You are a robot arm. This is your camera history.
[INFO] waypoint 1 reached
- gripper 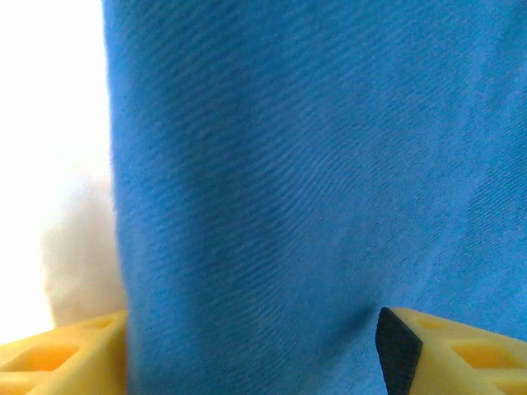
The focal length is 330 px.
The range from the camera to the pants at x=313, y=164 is eight centimetres.
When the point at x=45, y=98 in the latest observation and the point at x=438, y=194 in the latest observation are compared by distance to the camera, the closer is the point at x=45, y=98 in the latest observation.
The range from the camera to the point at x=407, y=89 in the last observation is nine centimetres.
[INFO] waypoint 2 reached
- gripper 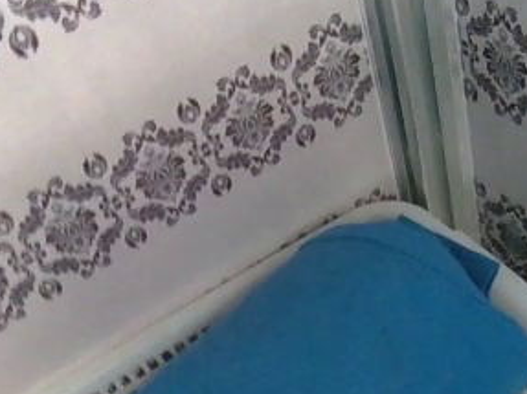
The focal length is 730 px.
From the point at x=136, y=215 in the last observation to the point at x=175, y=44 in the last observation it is ten centimetres.
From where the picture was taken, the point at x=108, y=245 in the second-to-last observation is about nine centimetres away.
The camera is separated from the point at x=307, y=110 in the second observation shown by forty-five centimetres.
